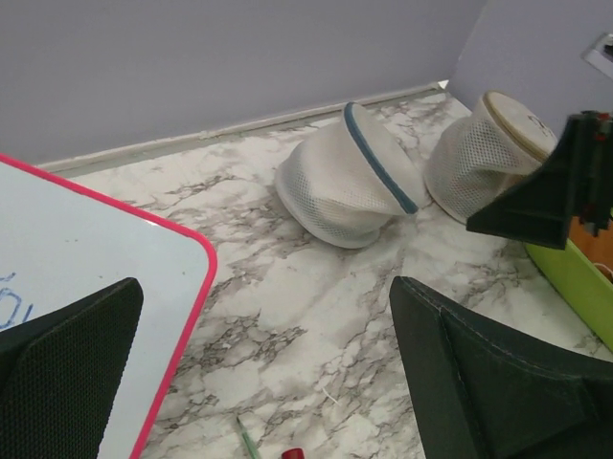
Measured in 3D, the distance from pixel <426, 170> to pixel <476, 294> is 21.2 centimetres.
The distance from pixel <512, 45> to pixel <483, 344> is 86.8 centimetres.
Measured from the camera, pixel <512, 45> is 79.2 centimetres away.
The z-distance from the camera to pixel <407, 283> is 13.5 centimetres.
